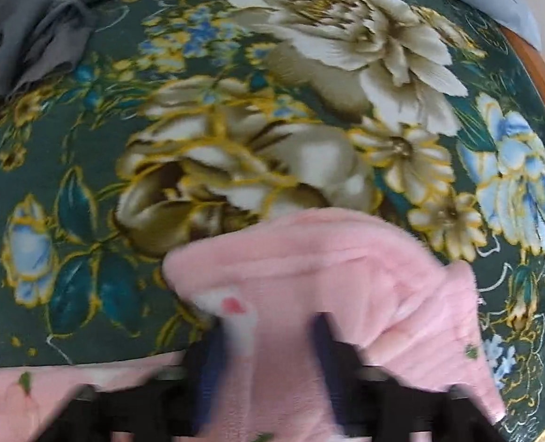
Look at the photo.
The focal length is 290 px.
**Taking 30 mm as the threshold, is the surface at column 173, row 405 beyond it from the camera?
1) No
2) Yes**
2) Yes

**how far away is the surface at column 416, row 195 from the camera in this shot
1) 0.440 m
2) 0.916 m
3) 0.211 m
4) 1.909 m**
3) 0.211 m

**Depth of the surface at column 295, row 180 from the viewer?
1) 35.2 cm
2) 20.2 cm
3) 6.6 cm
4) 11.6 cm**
2) 20.2 cm

